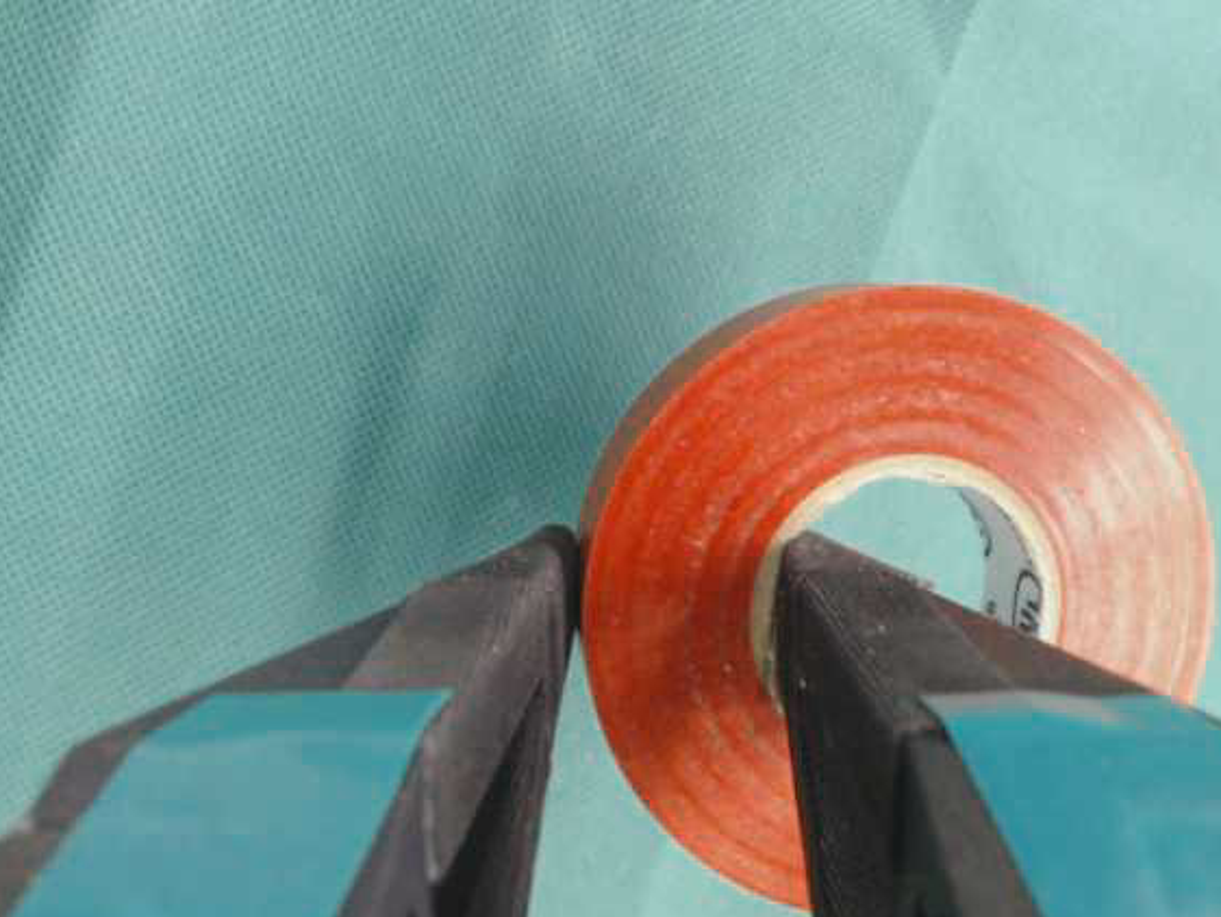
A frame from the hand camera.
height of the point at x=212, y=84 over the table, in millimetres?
0 mm
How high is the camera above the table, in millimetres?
215 mm
